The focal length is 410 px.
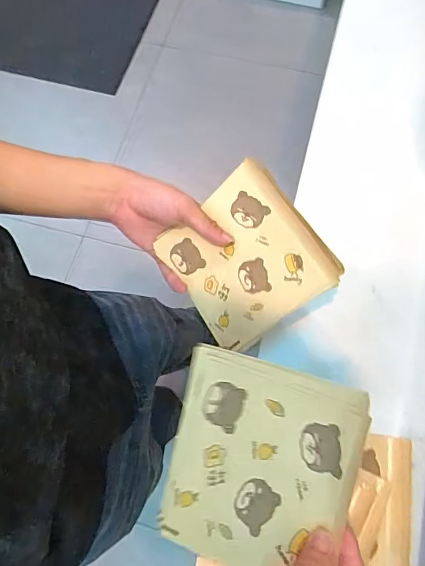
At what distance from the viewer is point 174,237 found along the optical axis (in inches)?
17.25

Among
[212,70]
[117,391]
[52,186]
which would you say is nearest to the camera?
[52,186]

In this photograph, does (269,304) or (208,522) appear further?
(269,304)

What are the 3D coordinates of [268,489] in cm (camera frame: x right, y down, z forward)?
(4.4, 15.8, 32.6)

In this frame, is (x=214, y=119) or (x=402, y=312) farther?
(x=214, y=119)

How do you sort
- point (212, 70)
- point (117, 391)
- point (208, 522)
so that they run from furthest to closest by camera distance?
point (212, 70) → point (117, 391) → point (208, 522)

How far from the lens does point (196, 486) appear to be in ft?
1.121

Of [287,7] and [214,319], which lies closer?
[214,319]

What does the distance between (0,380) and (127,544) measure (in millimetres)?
1068

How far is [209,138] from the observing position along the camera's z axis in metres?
1.744

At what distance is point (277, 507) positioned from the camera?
32.2 centimetres

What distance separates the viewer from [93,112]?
1754 millimetres

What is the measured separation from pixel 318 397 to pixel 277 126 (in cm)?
154.7

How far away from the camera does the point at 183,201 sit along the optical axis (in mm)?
411

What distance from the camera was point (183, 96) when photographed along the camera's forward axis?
68.02 inches

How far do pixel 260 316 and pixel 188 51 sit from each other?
164.8 cm

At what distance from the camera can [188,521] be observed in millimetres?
340

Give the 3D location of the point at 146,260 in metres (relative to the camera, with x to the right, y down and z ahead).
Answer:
(-0.228, -0.082, 1.456)

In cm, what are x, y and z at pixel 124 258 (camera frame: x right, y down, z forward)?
(-30.1, -8.9, 146.2)

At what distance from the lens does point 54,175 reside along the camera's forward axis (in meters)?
0.400

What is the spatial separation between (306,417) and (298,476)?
4.4 cm

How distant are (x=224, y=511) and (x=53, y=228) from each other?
1303 mm

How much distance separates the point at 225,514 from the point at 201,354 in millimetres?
122
